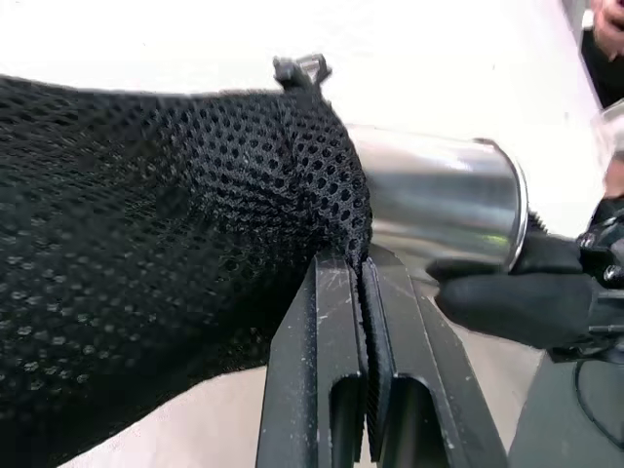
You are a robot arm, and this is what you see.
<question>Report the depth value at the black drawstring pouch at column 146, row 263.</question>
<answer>0.09 metres</answer>
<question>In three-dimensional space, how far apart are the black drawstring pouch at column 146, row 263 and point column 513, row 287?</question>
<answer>0.10 metres</answer>
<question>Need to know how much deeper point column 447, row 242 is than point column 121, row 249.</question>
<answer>0.03 metres</answer>
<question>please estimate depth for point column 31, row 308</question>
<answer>0.07 metres</answer>
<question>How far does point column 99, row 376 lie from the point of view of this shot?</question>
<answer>0.08 metres</answer>
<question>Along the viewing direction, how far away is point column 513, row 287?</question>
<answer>0.11 metres</answer>
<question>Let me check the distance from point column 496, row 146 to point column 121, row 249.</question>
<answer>0.11 metres</answer>
